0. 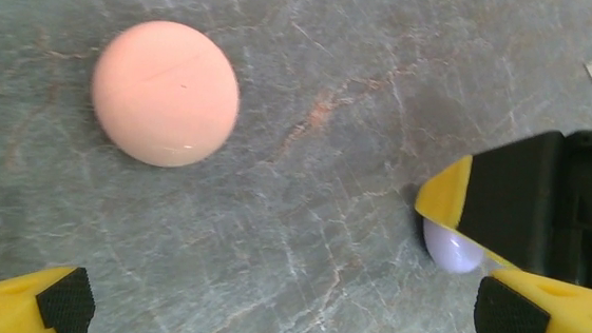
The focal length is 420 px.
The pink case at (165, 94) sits 130 mm from the camera.
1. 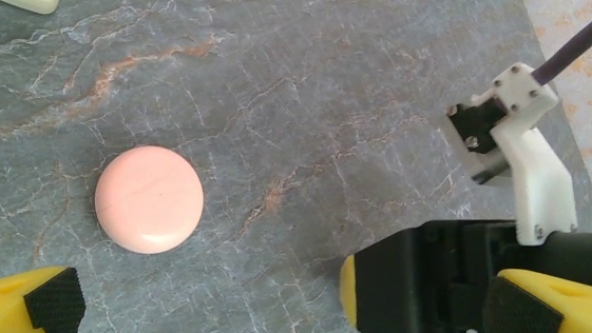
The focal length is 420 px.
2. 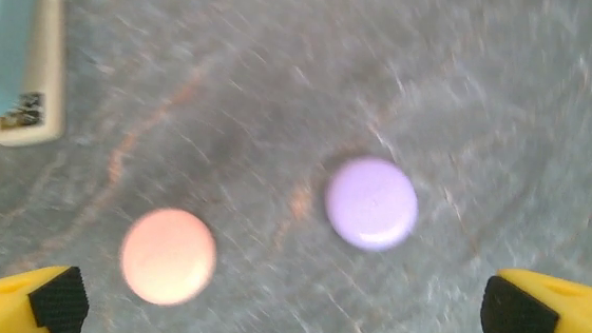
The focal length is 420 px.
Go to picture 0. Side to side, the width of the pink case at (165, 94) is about 48 mm.
